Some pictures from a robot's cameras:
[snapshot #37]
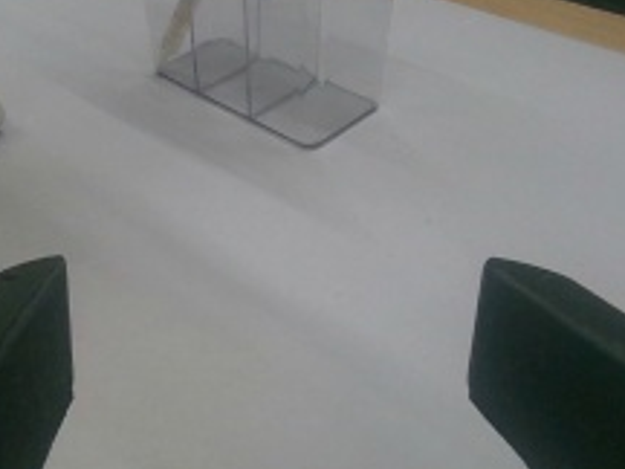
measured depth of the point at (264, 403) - 0.211 meters
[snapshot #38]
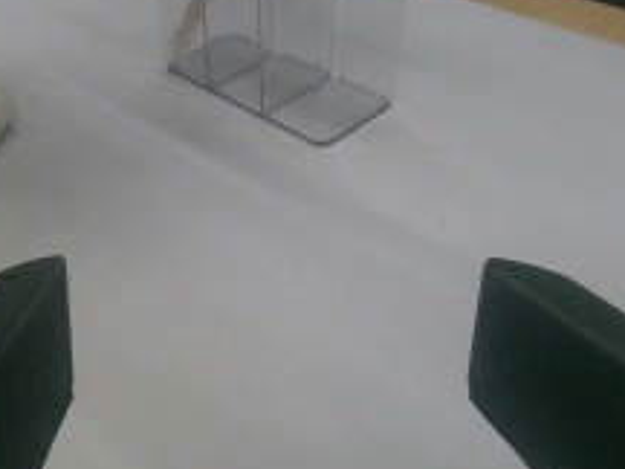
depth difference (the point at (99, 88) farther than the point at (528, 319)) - 0.267 meters
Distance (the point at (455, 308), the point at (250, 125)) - 0.149 meters
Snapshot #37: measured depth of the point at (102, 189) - 0.291 meters
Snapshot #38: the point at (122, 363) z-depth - 0.216 meters
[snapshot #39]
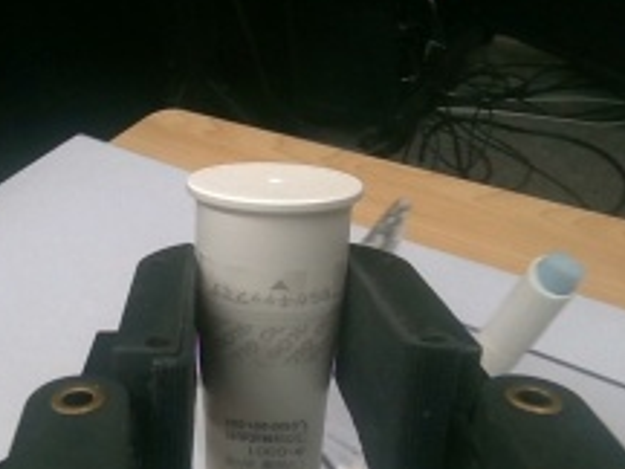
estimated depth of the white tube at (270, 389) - 0.094 meters
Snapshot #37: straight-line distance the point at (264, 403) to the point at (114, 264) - 0.091 meters
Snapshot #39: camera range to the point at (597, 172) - 1.613 meters
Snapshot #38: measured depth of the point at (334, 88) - 0.299 meters
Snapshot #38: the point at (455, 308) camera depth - 0.246 meters
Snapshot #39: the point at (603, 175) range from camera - 1.604 meters
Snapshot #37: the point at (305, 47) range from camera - 0.285 meters
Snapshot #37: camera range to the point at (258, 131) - 0.333 meters
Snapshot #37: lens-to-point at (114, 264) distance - 0.255 meters
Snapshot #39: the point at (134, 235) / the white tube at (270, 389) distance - 0.342 meters
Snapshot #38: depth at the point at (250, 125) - 0.334 meters
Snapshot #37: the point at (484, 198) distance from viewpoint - 0.299 meters
